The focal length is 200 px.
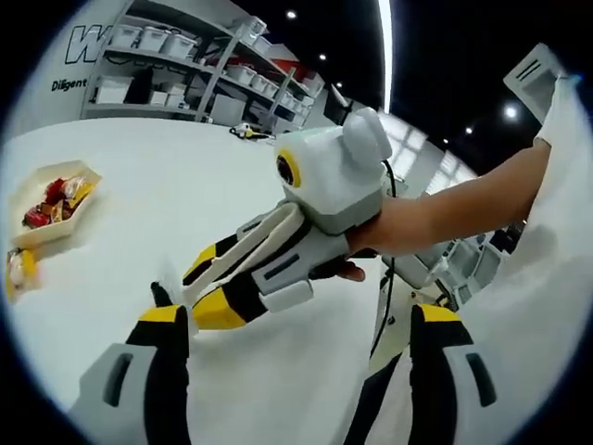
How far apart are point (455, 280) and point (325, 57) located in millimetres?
5070

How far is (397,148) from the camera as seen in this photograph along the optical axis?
5.08 meters

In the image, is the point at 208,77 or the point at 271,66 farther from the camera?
the point at 271,66

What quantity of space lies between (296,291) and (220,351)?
0.10 m

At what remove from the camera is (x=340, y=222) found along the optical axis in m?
0.12

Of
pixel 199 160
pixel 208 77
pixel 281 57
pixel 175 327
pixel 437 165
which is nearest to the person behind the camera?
pixel 175 327

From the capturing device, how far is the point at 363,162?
11.5cm

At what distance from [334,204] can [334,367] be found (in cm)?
17.2

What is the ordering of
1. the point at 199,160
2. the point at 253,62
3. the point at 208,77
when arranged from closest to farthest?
the point at 199,160, the point at 208,77, the point at 253,62

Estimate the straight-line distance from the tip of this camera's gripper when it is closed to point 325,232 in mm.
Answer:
49

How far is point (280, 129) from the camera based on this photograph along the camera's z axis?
3.12 metres

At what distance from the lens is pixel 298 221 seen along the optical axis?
145 millimetres

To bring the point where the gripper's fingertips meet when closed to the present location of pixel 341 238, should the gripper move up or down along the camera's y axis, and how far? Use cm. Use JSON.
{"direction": "up", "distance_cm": 3.9}

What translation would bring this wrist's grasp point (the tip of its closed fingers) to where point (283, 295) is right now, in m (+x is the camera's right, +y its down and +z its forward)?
(-0.008, -0.005, -0.008)

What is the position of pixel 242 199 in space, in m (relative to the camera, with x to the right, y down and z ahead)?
(-0.121, -0.047, 0.395)

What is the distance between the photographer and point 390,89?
3.23m

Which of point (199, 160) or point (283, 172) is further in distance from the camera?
point (199, 160)

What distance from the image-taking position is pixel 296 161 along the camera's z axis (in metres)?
0.12

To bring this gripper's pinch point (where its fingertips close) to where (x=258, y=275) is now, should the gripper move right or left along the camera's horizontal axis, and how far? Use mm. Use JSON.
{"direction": "left", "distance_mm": 26}

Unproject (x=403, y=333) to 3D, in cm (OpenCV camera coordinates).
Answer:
(95.3, 102.5, 141.9)

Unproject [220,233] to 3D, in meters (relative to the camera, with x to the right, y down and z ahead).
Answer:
(-0.119, 0.016, 0.277)

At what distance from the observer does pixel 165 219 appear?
0.779 feet

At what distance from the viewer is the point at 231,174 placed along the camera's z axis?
0.49 meters

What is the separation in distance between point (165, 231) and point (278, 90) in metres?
3.87

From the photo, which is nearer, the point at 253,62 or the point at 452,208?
the point at 452,208

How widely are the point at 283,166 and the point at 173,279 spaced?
16.5 centimetres

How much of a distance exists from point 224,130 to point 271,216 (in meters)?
1.18
